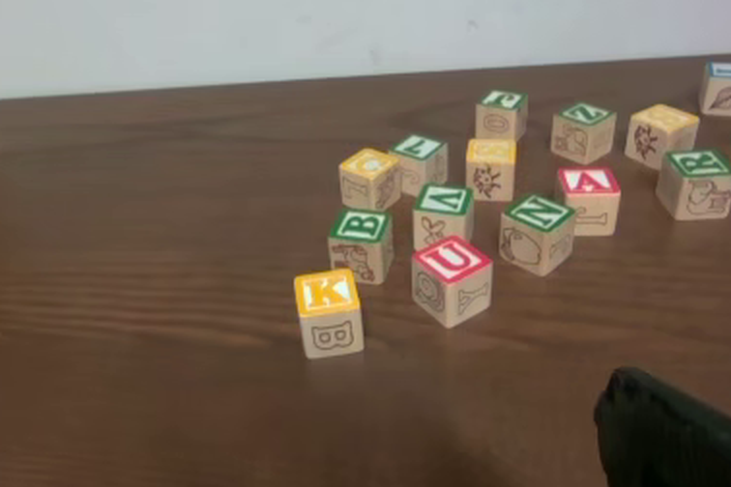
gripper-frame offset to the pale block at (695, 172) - 9.2in to the right, 3.1in down, 9.9in forward
